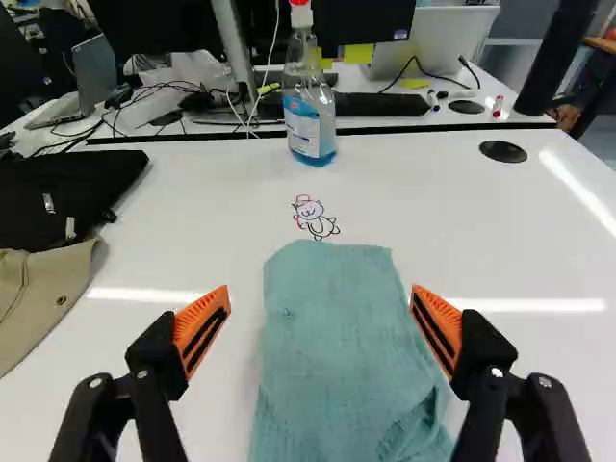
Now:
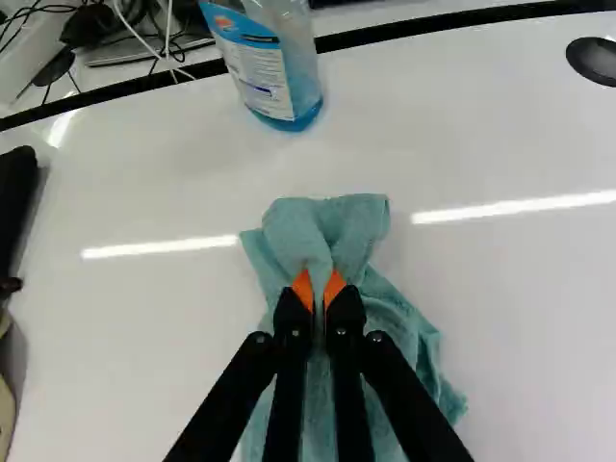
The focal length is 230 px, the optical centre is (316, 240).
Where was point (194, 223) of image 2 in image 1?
[246, 201]
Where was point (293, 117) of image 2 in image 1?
[317, 156]
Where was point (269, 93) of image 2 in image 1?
[307, 141]
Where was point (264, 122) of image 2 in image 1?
[298, 159]
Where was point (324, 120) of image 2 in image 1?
[335, 164]
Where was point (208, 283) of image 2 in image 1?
[249, 230]
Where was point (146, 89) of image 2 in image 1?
[227, 139]
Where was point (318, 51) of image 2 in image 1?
[337, 134]
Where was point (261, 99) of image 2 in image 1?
[301, 144]
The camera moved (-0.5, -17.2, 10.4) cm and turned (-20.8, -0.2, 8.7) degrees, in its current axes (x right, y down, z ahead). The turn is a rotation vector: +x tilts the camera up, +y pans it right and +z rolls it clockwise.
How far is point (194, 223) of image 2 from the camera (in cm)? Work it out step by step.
Match in image 1: (246, 201)
Lens distortion: small
Without the rotation = (246, 201) rotated by (20.8, 0.2, -8.7) degrees = (225, 119)
Disparity in y = 119 - 223 = -104 px
Pixels from centre = 119 - 240 = -121 px
Depth = (focal length * move down - pixels from centre * move ahead) / disparity = (230 * (-17.2) - (-121) * 10.4) / (-104) = (-3956 - (-1258.4)) / (-104) = -2697.6 / (-104) = 25.9 cm
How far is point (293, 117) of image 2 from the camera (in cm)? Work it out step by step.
Match in image 1: (317, 156)
Lens distortion: small
Without the rotation = (317, 156) rotated by (20.8, 0.2, -8.7) degrees = (295, 42)
Disparity in y = 42 - 117 = -75 px
Pixels from centre = 42 - 240 = -198 px
Depth = (focal length * move down - pixels from centre * move ahead) / disparity = (230 * (-17.2) - (-198) * 10.4) / (-75) = (-3956 - (-2059.2)) / (-75) = -1896.8 / (-75) = 25.3 cm
